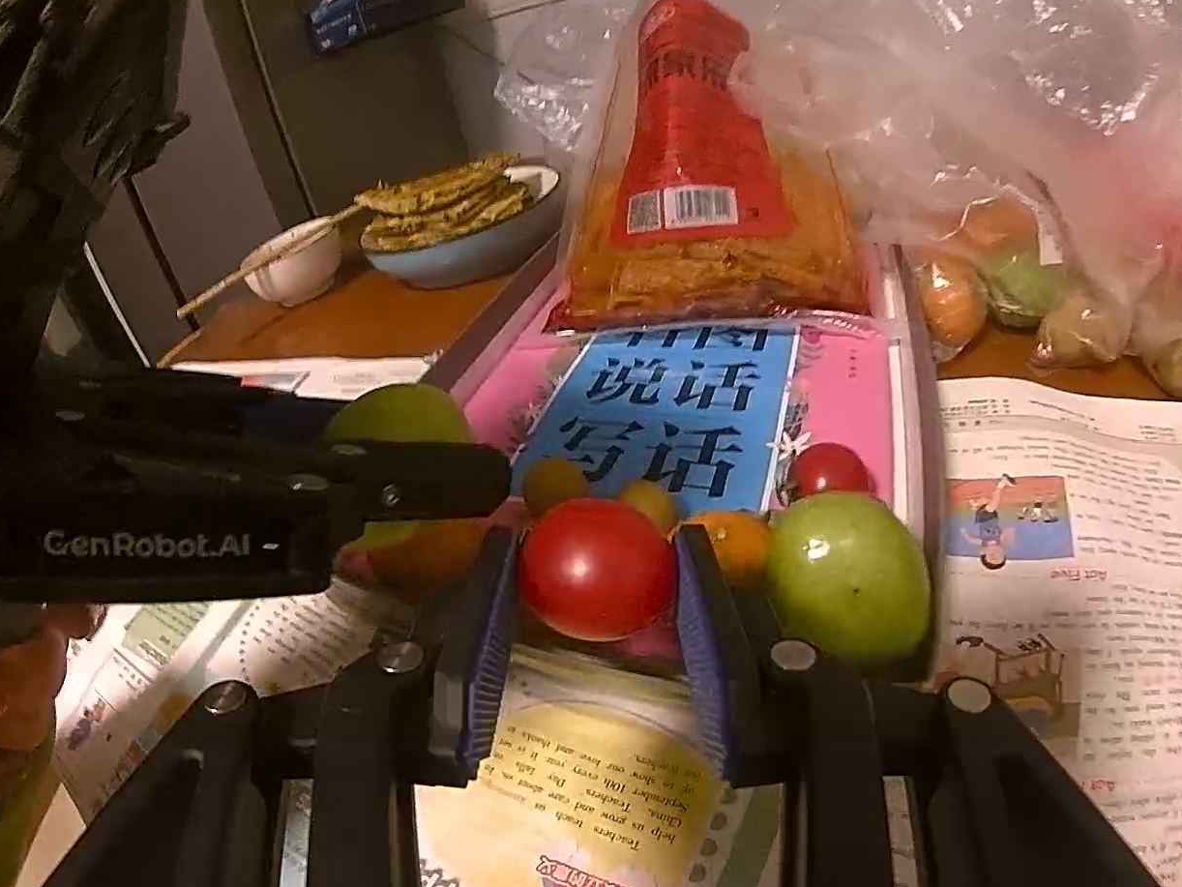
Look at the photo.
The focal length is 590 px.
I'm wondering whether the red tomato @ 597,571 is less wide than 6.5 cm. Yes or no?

Yes

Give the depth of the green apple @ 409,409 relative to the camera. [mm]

Depth: 149 mm.

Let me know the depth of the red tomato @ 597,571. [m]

Approximately 0.105 m.

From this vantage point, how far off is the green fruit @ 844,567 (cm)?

Somewhere near 12.4 cm.

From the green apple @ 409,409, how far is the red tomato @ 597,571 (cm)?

About 7.1 cm.

